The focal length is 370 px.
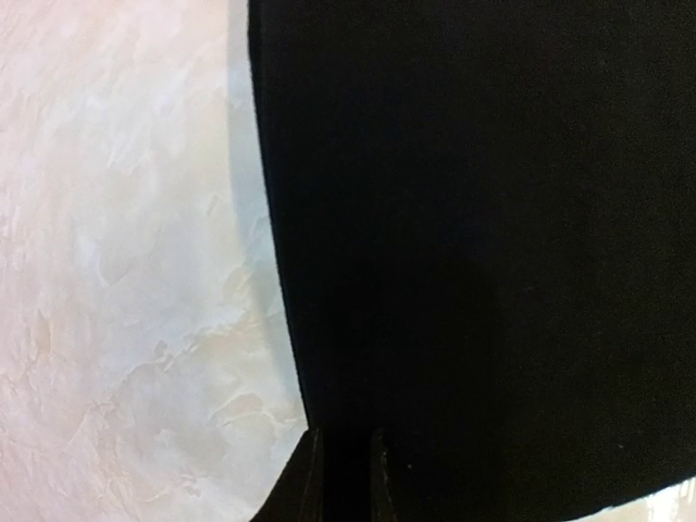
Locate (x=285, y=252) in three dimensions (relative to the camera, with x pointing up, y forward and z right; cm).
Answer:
(0.1, 10.4, -1.7)

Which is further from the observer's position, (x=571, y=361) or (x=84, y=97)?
(x=84, y=97)

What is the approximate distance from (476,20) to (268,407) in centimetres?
13.2

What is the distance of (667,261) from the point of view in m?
0.075

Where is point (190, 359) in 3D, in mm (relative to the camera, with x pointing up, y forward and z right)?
(-34, 111, -51)

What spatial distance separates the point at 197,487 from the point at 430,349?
97mm

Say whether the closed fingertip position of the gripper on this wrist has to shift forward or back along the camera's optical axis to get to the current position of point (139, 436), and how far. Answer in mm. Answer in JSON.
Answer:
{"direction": "forward", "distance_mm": 21}

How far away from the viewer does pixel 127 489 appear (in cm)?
11.5

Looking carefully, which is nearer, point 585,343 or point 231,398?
point 585,343

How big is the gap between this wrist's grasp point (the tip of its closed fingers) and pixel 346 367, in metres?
0.023

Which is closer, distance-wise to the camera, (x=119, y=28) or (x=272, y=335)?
(x=272, y=335)

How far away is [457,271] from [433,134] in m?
0.037

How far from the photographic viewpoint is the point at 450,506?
8.8cm

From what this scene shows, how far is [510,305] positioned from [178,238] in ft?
0.337

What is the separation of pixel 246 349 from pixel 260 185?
0.165ft

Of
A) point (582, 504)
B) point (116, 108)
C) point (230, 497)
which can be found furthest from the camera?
point (116, 108)

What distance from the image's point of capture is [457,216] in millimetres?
92

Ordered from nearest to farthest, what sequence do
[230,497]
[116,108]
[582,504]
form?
[582,504], [230,497], [116,108]

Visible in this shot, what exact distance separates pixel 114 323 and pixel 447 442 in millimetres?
120

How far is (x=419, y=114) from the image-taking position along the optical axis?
94mm

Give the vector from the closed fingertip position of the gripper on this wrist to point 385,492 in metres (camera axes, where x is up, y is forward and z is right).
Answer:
(0.006, -0.029, 0.008)

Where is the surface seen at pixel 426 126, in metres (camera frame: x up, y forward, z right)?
(0.035, 0.094, 0.022)

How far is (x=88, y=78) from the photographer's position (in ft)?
0.435

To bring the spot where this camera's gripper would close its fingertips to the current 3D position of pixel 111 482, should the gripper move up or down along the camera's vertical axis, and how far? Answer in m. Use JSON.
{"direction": "down", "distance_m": 0.045}

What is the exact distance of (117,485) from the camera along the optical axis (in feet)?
0.380

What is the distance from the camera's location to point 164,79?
122 mm

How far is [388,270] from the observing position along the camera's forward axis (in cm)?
9.6
